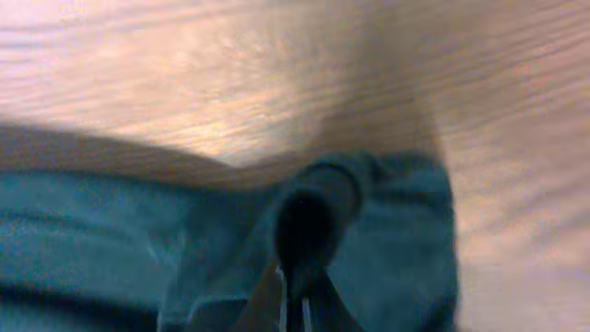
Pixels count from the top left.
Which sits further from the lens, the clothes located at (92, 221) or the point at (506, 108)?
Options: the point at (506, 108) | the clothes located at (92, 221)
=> the clothes located at (92, 221)
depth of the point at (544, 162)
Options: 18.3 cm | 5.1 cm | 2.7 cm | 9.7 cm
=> 18.3 cm
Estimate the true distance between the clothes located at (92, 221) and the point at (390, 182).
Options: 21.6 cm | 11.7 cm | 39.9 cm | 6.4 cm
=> 21.6 cm
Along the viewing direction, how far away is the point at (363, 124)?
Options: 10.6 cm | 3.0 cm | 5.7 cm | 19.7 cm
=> 19.7 cm
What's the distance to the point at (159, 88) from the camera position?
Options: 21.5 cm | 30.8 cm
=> 21.5 cm
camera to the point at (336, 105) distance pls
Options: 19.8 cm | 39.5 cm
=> 19.8 cm
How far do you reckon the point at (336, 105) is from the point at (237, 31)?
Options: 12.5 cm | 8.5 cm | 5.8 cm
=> 8.5 cm
